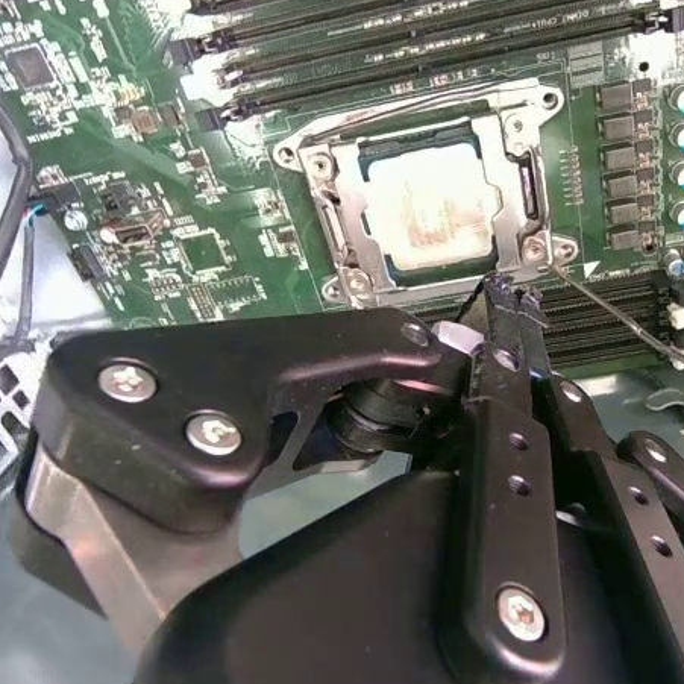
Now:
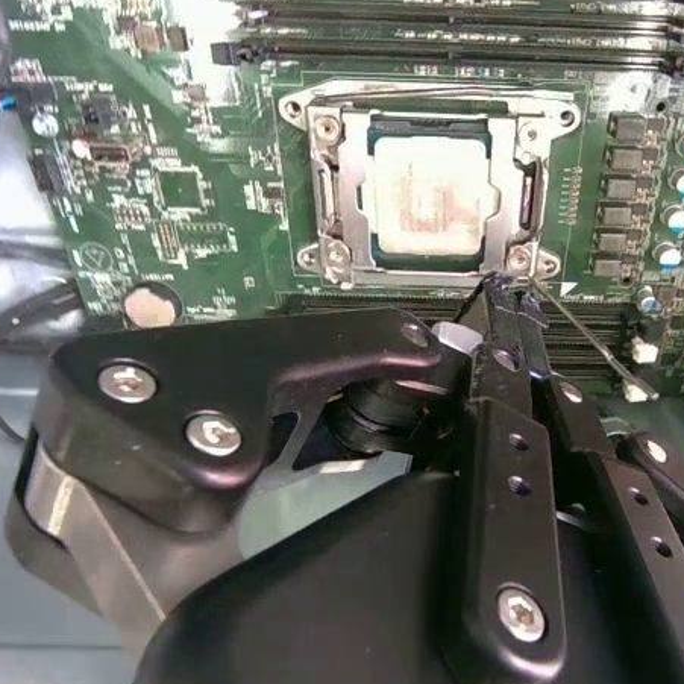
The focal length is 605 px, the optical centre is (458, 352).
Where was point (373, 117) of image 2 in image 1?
[361, 145]
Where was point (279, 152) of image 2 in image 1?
[283, 197]
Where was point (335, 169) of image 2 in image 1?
[337, 201]
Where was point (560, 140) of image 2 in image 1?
[548, 124]
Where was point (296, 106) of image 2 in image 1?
[289, 151]
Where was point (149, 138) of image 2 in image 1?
[165, 212]
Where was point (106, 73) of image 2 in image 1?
[116, 162]
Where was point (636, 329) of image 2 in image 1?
[668, 296]
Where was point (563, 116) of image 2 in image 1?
[545, 99]
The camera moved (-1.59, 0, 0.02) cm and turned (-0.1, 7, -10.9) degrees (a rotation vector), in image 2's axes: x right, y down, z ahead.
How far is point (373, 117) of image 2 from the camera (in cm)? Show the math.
In image 1: (361, 145)
Lens distortion: small
Corrected for the turn = (361, 145) rotated by (0.1, -7, 10.9) degrees = (326, 117)
Disparity in x = 326 - 373 = -47 px
Pixels from centre = 326 - 458 = -132 px
Depth = (focal length * move right - pixels from centre * move ahead) / disparity = (605 * (-1.59) - (-132) * 0.02) / (-47) = (-961.95 - (-2.64)) / (-47) = -959.31 / (-47) = 20.4 cm
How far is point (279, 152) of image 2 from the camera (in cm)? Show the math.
In image 1: (283, 197)
Lens distortion: small
Corrected for the turn = (283, 197) rotated by (0.1, -7, 10.9) degrees = (235, 151)
Disparity in x = 235 - 279 = -44 px
Pixels from centre = 235 - 458 = -223 px
Depth = (focal length * move right - pixels from centre * move ahead) / disparity = (605 * (-1.59) - (-223) * 0.02) / (-44) = (-961.95 - (-4.46)) / (-44) = -957.49 / (-44) = 21.8 cm
